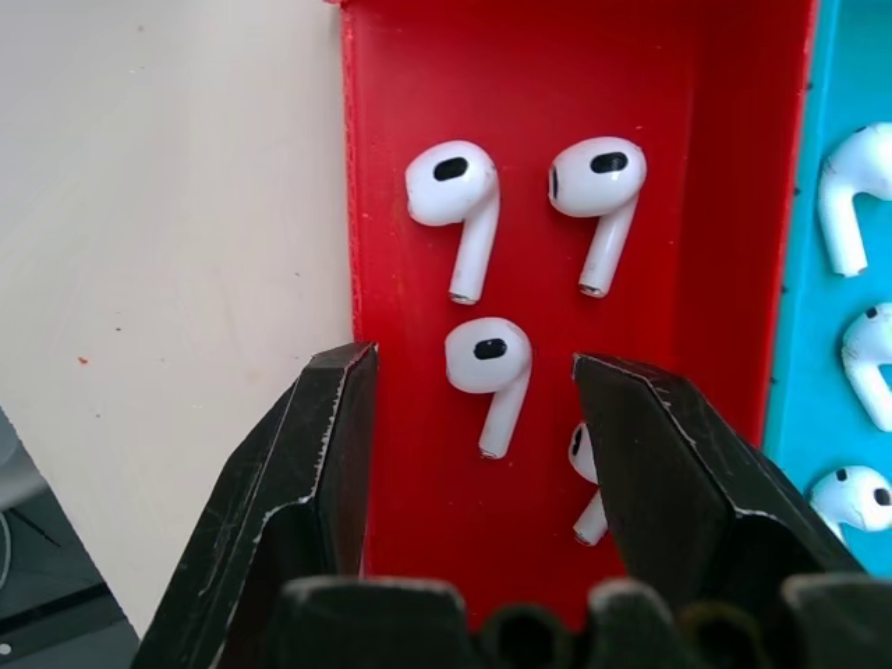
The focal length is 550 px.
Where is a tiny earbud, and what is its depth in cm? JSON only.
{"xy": [453, 177], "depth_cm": 9.5}
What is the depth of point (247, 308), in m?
0.112
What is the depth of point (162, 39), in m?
0.103
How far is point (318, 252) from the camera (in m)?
0.111
